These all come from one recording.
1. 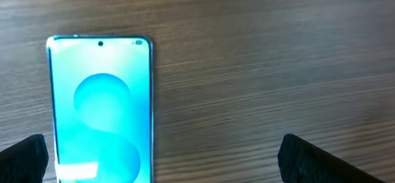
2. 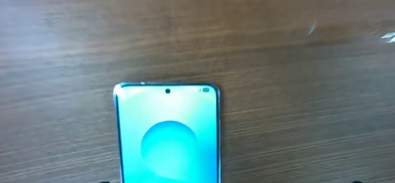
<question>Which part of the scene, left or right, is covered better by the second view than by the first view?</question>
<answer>Left</answer>
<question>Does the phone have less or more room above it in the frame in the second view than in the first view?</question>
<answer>More</answer>
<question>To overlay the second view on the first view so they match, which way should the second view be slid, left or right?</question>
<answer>Left</answer>
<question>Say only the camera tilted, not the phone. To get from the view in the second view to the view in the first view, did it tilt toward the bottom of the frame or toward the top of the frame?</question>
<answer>Toward the bottom of the frame</answer>
